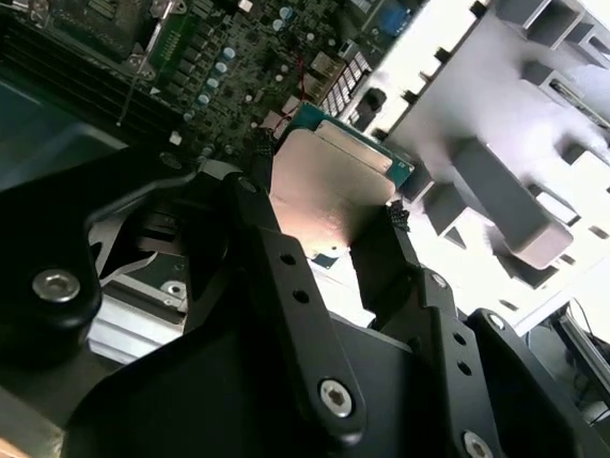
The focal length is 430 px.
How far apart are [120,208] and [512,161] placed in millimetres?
377

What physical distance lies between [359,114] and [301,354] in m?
0.143

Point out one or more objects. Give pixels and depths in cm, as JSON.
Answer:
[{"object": "cpu", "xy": [334, 185], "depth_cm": 14.3}]

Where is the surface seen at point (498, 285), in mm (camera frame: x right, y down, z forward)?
(213, 62, 475)

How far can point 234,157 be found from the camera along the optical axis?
0.357 meters

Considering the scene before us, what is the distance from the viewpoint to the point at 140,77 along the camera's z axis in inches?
12.46

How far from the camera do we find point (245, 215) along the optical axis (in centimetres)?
9.6

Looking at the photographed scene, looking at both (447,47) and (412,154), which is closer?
(447,47)

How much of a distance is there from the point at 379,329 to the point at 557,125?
13.07 inches

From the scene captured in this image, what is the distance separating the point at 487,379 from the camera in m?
0.103

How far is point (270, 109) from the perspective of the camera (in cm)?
33.3

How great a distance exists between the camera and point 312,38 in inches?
11.71

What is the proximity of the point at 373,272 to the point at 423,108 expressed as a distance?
256 mm

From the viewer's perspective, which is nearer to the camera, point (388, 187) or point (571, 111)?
point (388, 187)

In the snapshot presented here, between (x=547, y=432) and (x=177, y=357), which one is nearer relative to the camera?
(x=177, y=357)

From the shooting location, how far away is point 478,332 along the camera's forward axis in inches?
4.28

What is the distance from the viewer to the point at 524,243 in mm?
261

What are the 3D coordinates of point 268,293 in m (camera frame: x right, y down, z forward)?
(-0.007, 0.011, 0.076)
